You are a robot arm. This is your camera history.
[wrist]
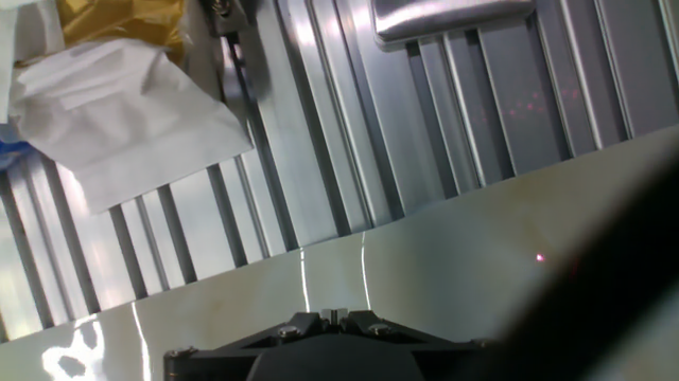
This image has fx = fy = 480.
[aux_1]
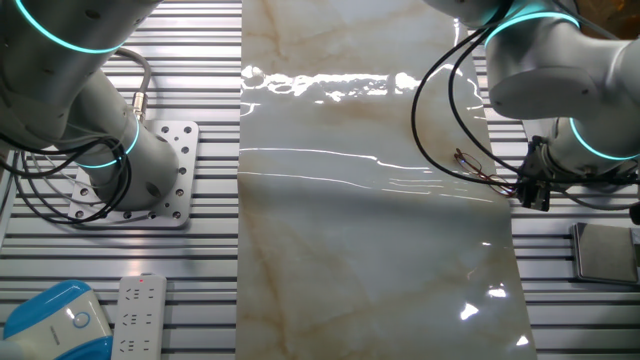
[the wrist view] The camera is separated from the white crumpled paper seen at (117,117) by thirty-two centimetres.
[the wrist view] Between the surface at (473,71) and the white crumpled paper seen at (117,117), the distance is twenty-four centimetres.
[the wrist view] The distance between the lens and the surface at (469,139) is thirty-three centimetres.
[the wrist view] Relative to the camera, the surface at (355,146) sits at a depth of thirty-four centimetres.
